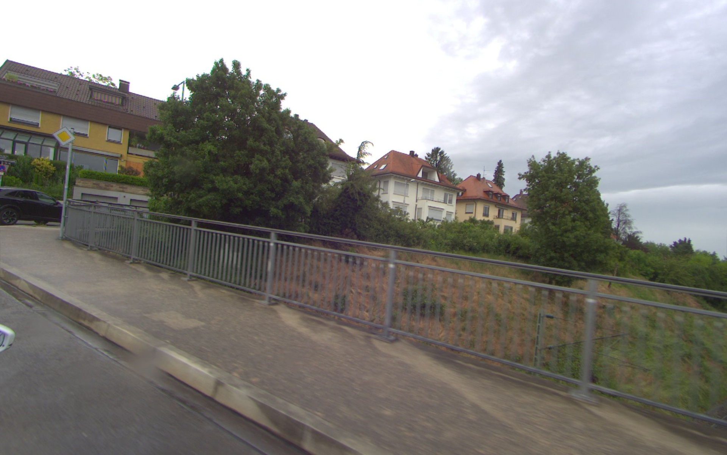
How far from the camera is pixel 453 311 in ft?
81.2

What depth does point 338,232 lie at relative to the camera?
24.6 metres

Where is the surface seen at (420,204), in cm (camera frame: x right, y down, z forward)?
(848, -496, 5760)

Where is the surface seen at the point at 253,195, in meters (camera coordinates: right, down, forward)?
(-5.68, -2.04, 18.95)

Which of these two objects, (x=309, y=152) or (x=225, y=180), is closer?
(x=225, y=180)

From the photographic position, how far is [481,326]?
81.4 feet

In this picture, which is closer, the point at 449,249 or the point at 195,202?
the point at 195,202

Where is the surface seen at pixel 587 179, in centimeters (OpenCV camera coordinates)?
(1917, -478, 3215)

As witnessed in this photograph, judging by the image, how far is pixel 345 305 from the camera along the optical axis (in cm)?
2043

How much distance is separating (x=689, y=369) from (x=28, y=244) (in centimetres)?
4803

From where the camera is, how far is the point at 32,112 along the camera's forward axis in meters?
31.3

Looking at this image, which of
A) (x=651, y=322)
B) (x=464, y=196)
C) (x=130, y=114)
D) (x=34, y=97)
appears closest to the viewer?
(x=34, y=97)

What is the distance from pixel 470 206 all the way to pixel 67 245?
65862 mm

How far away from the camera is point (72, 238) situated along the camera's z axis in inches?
424

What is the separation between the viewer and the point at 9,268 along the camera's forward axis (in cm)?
672

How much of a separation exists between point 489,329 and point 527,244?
1439 cm

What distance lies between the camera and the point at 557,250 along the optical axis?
106 ft

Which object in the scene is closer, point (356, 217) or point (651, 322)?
point (356, 217)

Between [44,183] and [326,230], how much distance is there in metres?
22.9

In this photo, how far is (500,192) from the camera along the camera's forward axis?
77.0 meters

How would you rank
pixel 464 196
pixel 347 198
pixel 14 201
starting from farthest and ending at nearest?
pixel 464 196
pixel 347 198
pixel 14 201

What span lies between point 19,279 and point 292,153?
13659 mm

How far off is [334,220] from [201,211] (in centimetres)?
813
